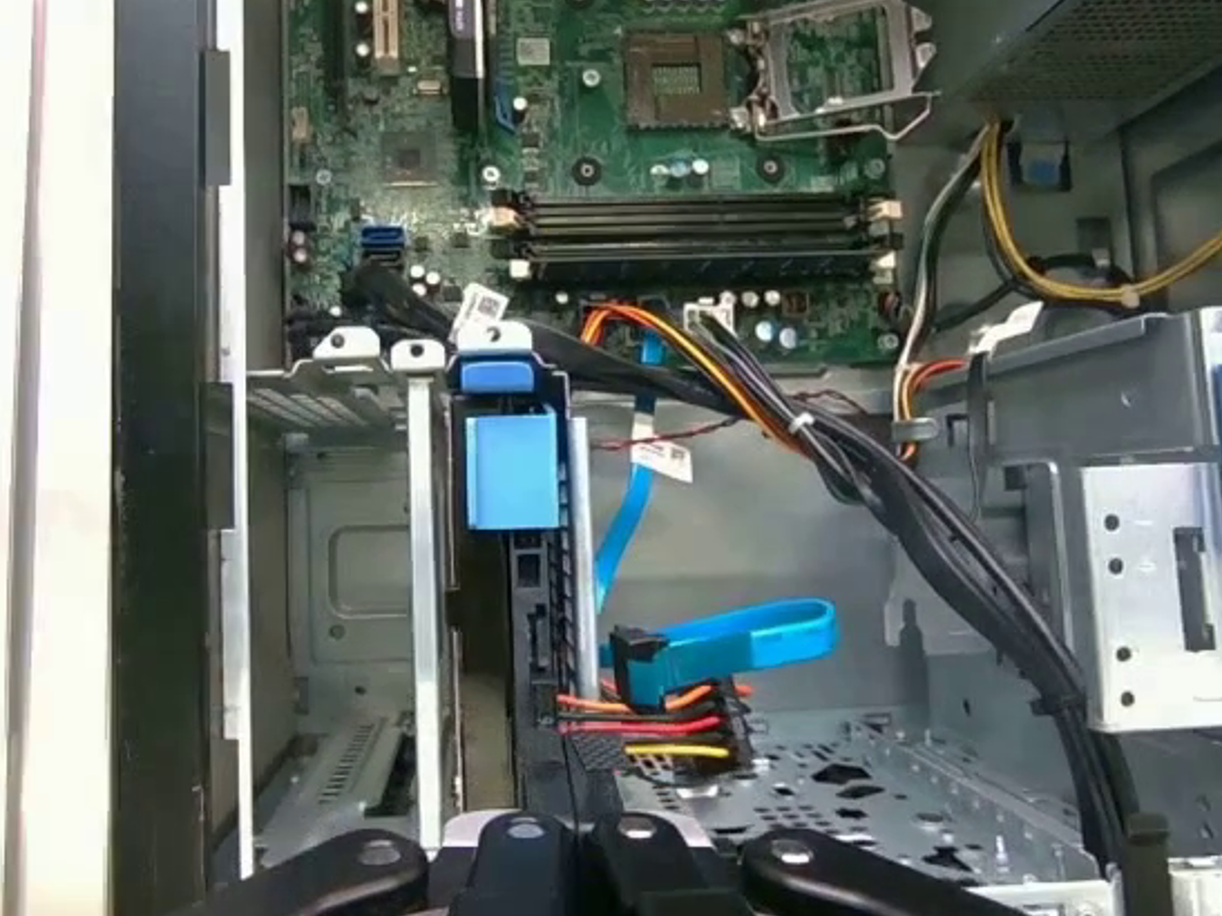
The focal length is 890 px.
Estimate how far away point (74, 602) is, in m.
0.35
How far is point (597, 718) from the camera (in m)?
0.21
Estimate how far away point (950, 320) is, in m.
0.36
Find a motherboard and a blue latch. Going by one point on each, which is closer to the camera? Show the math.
Motherboard: at (570, 94), depth ~ 36.3 cm
Blue latch: at (785, 631), depth ~ 21.6 cm
Comparison: 21.6 < 36.3
Answer: blue latch
